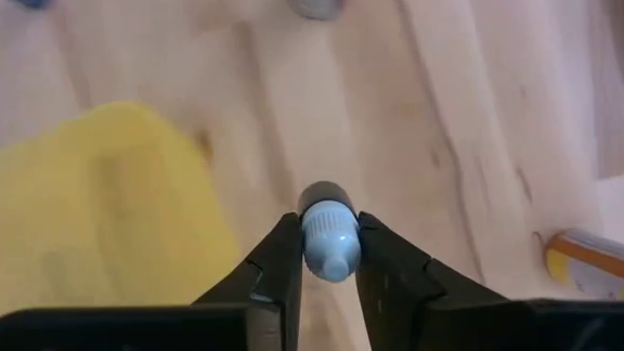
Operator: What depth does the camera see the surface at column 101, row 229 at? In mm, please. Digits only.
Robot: 227
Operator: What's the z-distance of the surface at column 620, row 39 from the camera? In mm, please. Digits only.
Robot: 213
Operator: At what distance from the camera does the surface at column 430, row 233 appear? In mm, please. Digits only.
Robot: 221
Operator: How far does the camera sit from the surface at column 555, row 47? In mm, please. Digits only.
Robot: 215
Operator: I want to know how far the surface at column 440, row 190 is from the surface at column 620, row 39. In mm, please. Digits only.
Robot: 137
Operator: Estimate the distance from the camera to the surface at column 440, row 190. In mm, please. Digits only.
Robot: 220
